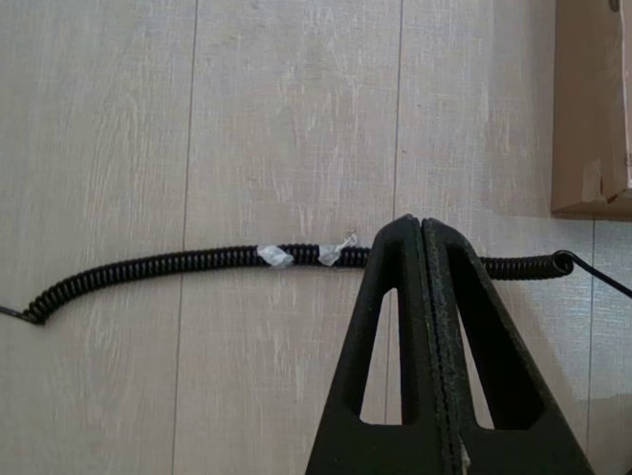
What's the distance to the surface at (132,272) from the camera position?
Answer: 23.3 inches
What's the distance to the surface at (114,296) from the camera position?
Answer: 23.8 inches
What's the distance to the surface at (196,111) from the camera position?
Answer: 23.8 inches
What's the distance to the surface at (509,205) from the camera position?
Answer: 23.2 inches
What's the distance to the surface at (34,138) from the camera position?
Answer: 24.0 inches
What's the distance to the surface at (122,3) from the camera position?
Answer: 23.9 inches
